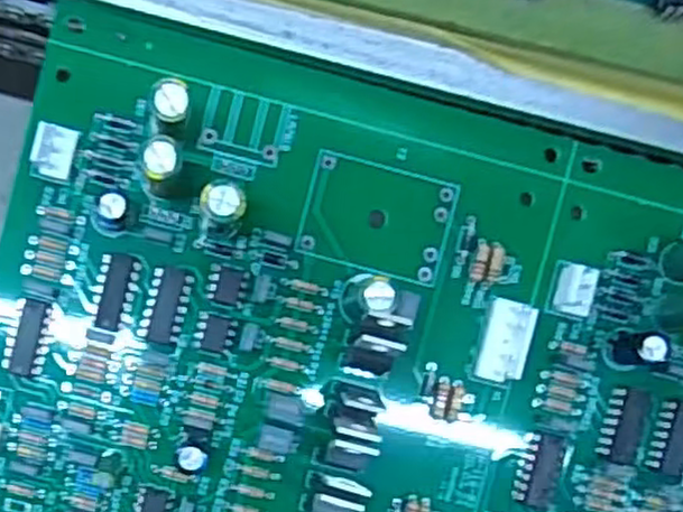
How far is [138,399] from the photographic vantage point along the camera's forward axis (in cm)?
18.6

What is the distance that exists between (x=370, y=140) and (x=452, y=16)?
32 millimetres

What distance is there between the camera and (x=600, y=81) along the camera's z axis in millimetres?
203

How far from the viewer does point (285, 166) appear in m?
0.199

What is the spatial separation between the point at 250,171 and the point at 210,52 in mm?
31

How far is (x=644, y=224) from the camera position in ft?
0.705

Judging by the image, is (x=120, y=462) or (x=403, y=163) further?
(x=403, y=163)

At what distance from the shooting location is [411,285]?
20.2cm

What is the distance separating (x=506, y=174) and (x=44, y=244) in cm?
11.5

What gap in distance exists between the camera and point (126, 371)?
0.186 meters

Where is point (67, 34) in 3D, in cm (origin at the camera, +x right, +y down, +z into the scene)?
(-6.7, -5.4, 19.3)

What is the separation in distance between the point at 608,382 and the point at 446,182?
6.4cm

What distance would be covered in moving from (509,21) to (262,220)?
0.070 meters

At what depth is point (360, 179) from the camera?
0.203m

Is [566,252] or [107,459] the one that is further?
[566,252]

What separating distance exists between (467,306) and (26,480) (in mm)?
118

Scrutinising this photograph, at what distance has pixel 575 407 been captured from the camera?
20.5 cm

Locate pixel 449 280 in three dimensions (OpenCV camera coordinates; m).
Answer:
(0.026, 0.007, 0.204)

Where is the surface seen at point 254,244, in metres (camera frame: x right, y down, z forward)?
(-0.022, -0.003, 0.195)

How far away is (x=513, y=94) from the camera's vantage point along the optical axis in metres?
0.206
